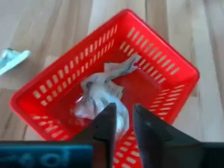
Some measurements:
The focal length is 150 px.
- Work out where to send the fingers, relative to themselves, to reach the red basket at [158, 51]. Use a full sentence.
- The displacement from the fingertips to the red basket at [158, 51] in the end-effector frame is 45 millimeters right, 32 millimeters up and 88 millimeters forward.
